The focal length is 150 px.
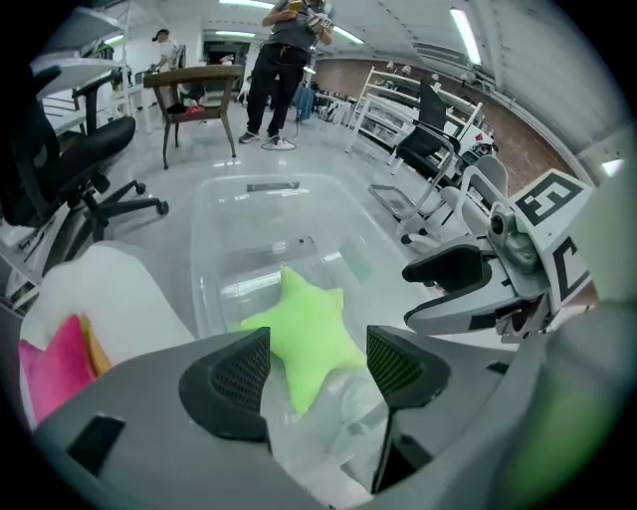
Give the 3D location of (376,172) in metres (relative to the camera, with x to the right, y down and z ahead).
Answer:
(0.704, -1.013, 1.680)

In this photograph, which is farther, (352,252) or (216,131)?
(216,131)

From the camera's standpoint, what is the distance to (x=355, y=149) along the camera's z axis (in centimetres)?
211.5

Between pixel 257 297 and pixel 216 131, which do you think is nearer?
pixel 257 297

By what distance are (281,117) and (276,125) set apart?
0.10m

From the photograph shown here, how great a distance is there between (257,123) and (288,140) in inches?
16.94

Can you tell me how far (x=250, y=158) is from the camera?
3.378ft

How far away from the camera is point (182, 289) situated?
0.41m

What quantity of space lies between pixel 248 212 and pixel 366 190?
1.10 m

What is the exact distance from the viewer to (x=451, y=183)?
73.7 centimetres

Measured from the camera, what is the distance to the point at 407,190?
65.62 inches

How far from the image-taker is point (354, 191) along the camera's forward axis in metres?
1.16

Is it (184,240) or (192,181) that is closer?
(184,240)

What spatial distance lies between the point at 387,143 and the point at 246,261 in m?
4.33

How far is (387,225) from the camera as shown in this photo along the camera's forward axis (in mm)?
1000

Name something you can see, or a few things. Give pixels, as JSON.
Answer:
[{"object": "wooden chair", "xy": [199, 84]}, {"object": "star", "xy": [305, 335]}, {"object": "person", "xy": [284, 60]}]

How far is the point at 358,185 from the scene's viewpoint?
126.4 centimetres

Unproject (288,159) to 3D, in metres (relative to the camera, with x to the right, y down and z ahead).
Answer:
(-0.283, -0.828, 1.182)
